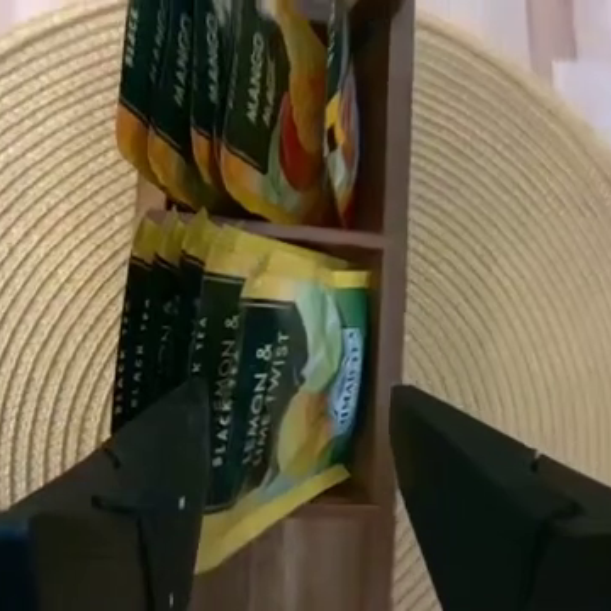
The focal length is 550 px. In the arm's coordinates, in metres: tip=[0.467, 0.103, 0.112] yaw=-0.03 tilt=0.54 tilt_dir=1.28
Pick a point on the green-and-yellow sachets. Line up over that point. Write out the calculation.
Green-and-yellow sachets: pixel (262, 382)
Spot straight below the gripper: (289, 406)
Gap right in the picture ≈ -0.007 m
Gap up in the picture ≈ 0.005 m
Picture right, in the arm's axes = (cos(yaw), sin(yaw)) = (cos(-0.03), sin(-0.03)) = (1.000, -0.030)
Picture up, in the arm's axes = (-sin(yaw), cos(yaw)) = (0.030, 1.000)
Move = gap right × picture right + gap up × picture up = -0.007 × (1.000, -0.030) + 0.005 × (0.030, 1.000) = (-0.007, 0.005) m
Goal = tip + move = (0.467, 0.103) + (-0.007, 0.005) = (0.460, 0.108) m
Length of the move = √((-0.007)² + 0.005²) = 0.009 m
Lined up to begin with (within 0.02 m)? 0.009 < 0.02, so yes
